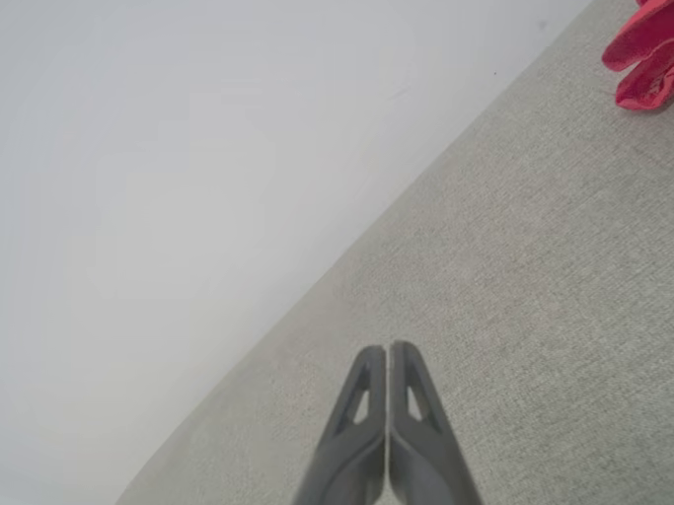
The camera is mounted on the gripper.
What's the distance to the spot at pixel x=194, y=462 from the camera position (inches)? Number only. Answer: 18.8
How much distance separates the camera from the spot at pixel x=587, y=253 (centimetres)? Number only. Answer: 20.3
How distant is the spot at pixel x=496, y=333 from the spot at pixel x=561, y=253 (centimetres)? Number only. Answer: 4.8
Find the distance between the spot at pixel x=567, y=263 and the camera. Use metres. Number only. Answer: 0.209
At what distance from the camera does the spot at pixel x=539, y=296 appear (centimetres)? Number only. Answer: 21.2
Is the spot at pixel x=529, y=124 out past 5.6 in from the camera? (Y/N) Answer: Y.
